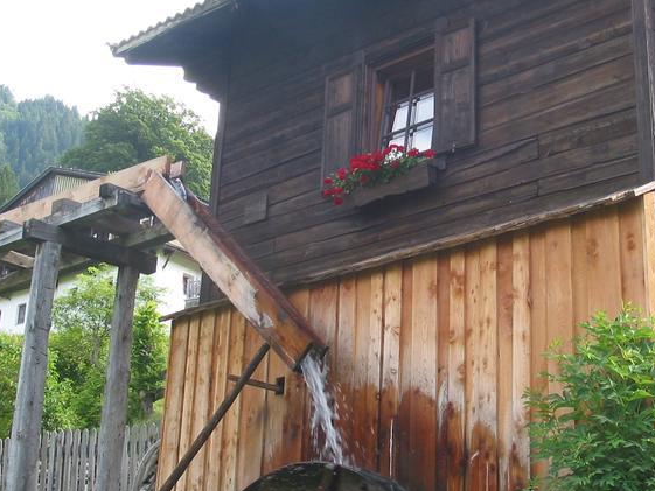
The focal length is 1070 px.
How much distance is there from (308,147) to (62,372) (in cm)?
1973

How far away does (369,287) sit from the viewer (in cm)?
845

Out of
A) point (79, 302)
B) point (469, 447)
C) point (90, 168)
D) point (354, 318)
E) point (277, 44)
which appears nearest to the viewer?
point (469, 447)

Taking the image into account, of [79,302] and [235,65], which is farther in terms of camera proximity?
[79,302]

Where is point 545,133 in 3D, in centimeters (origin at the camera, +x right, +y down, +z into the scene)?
(174, -90, 845)

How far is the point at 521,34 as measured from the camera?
29.6 ft

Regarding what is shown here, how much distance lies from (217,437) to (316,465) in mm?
2279

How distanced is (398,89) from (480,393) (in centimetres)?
404

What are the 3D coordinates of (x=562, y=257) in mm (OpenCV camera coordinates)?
(1578, 78, 7103)

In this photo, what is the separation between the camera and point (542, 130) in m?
8.49

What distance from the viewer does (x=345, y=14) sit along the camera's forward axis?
35.4 feet

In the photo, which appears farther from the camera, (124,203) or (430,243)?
(124,203)

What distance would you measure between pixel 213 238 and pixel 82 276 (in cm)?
2079

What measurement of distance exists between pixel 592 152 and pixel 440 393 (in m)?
2.20

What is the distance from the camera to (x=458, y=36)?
9.46m

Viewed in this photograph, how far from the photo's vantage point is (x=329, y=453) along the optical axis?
8402 mm

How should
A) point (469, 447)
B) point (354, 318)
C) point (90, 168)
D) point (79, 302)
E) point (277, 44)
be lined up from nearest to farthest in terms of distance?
point (469, 447) < point (354, 318) < point (277, 44) < point (79, 302) < point (90, 168)

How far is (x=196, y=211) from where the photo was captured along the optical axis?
8945 mm

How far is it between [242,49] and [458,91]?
11.2 ft

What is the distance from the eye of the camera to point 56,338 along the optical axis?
2787cm

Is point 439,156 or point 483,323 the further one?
point 439,156

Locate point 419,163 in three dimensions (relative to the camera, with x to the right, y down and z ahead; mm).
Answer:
(789, -699, 9119)

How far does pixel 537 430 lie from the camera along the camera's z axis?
6.26 m
